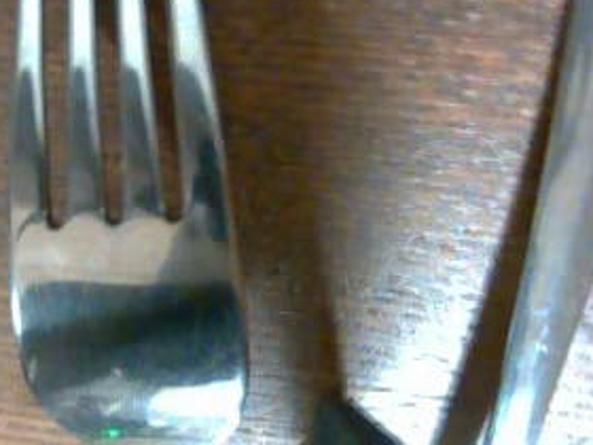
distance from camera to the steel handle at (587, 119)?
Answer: Roughly 0.090m from the viewpoint.
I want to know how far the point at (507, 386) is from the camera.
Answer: That's 0.102m.
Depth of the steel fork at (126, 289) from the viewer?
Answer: Its depth is about 0.074m.
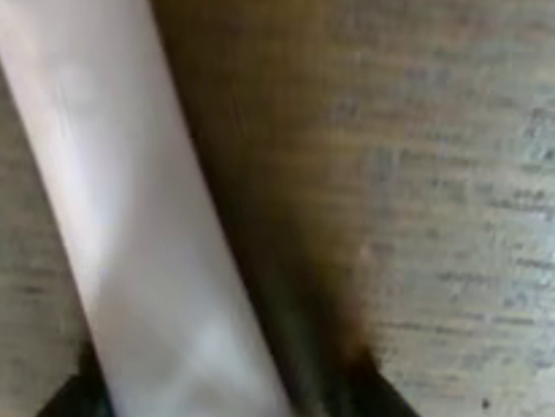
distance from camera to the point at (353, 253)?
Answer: Roughly 0.087m from the viewpoint.
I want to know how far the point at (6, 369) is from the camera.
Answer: That's 0.098m.
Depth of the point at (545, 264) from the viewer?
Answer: Its depth is about 0.088m.
